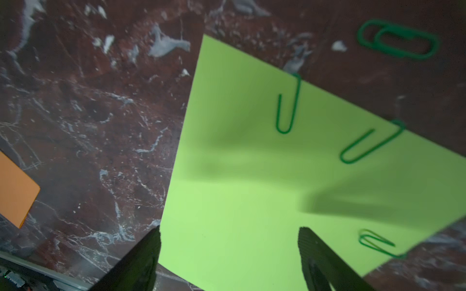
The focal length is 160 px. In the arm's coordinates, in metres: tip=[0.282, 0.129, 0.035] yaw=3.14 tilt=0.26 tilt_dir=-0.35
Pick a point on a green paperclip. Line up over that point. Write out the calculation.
Green paperclip: at (392, 28)
Where the gripper would land: (238, 204)
Offset right in the image ≈ 0.061 m
Offset up in the image ≈ 0.098 m
Image right, in the arm's axes = (cos(yaw), sin(yaw)) = (cos(3.14), sin(3.14)) = (-1.000, 0.002)
Image up, in the arm's axes = (-sin(yaw), cos(yaw)) = (-0.002, -1.000)
Move = offset right × image right + offset up × image up = 0.061 × (-1.000, 0.002) + 0.098 × (-0.002, -1.000) = (-0.061, -0.098) m
Target = tip + move = (0.282, 0.129) + (-0.061, -0.098) = (0.221, 0.031) m
Length of the move = √((-0.061)² + (-0.098)²) = 0.115 m
Lined up already (within 0.02 m)? 0.115 ≥ 0.02, so no
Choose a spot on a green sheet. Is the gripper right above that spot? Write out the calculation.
Green sheet: at (258, 183)
Where the gripper would land: (238, 204)
Offset right in the image ≈ 0.013 m
Offset up in the image ≈ 0.020 m
Image right, in the arm's axes = (cos(yaw), sin(yaw)) = (cos(3.14), sin(3.14)) = (-1.000, 0.002)
Image up, in the arm's axes = (-sin(yaw), cos(yaw)) = (-0.002, -1.000)
Move = offset right × image right + offset up × image up = 0.013 × (-1.000, 0.002) + 0.020 × (-0.002, -1.000) = (-0.013, -0.020) m
Target = tip + move = (0.282, 0.129) + (-0.013, -0.020) = (0.269, 0.109) m
Length of the move = √((-0.013)² + (-0.020)²) = 0.024 m
Lined up (within 0.02 m)? 0.024 ≥ 0.02, so no
